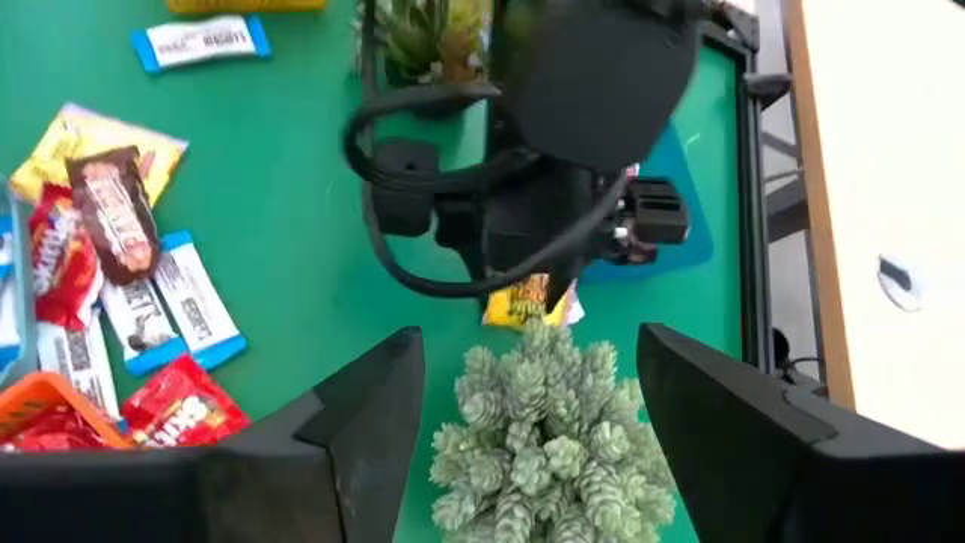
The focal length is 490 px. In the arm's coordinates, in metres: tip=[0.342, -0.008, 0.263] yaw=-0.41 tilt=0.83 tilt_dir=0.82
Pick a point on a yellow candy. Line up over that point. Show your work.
Yellow candy: pixel (526, 302)
Spot straight below the gripper: (365, 441)
Error right in the picture ≈ 0.111 m
Error up in the picture ≈ 0.105 m
Picture right, in the arm's axes = (cos(yaw), sin(yaw)) = (cos(-0.41), sin(-0.41)) = (0.917, -0.399)
Picture up, in the arm's axes = (-sin(yaw), cos(yaw)) = (0.399, 0.917)
Move = error right * picture right + error up * picture up = 0.111 * (0.917, -0.399) + 0.105 * (0.399, 0.917) = (0.144, 0.052) m
Goal = tip + move = (0.342, -0.008) + (0.144, 0.052) = (0.486, 0.044) m
Length of the move = sqrt(0.144^2 + 0.052^2) = 0.153 m
Already lined up (within 0.02 m)? 0.153 >= 0.02, so no
